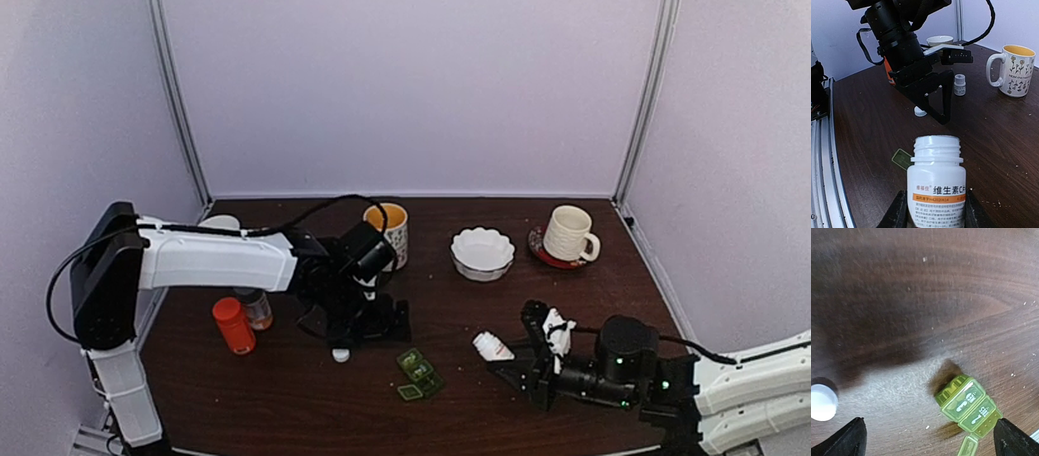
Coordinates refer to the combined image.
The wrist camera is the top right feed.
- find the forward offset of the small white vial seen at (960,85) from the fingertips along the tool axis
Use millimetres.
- 326 millimetres from the fingertips.
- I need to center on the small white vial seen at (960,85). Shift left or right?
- Easy: right.
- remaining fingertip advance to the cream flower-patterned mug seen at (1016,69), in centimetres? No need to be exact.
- The cream flower-patterned mug seen at (1016,69): 29 centimetres.
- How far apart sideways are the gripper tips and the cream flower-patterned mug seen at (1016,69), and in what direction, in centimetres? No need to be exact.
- About 19 centimetres to the right, I think.
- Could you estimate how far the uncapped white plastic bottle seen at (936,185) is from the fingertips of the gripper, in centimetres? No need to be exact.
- I'd put it at 3 centimetres.
